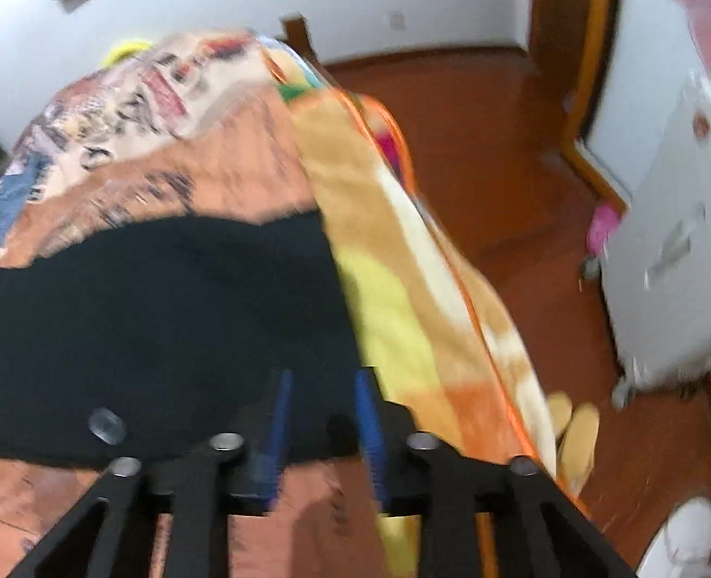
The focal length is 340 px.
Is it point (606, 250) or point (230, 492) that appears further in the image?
point (606, 250)

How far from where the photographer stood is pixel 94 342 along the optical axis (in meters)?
0.17

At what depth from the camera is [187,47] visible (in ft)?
1.42

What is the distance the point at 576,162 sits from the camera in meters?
0.94

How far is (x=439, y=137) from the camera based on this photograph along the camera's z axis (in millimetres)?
1134

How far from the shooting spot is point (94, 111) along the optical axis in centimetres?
46.0

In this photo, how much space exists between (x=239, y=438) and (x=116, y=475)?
0.03 metres

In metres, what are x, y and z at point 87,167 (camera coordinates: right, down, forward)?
(-0.347, -0.166, 0.317)

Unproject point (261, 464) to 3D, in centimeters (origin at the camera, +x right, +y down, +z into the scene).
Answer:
(-2.1, 4.1, 6.9)

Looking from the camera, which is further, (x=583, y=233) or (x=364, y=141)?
(x=583, y=233)

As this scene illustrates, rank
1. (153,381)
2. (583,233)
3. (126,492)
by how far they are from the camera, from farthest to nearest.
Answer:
(583,233)
(153,381)
(126,492)

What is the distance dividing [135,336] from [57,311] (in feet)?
0.28

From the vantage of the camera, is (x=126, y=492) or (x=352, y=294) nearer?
(x=126, y=492)

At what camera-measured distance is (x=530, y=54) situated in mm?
1451

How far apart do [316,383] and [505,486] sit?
0.14 m

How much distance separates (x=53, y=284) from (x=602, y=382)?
1.02 meters

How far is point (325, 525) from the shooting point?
14.5 centimetres

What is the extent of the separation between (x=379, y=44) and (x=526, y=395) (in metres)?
1.77

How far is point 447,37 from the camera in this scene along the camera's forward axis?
4.707ft

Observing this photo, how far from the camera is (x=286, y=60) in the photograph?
36.9cm

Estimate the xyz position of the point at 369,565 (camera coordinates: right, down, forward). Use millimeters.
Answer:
(12, 142, 130)

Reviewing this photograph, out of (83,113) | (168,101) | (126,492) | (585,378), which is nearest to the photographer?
(126,492)

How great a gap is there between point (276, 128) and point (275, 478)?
30.9 centimetres
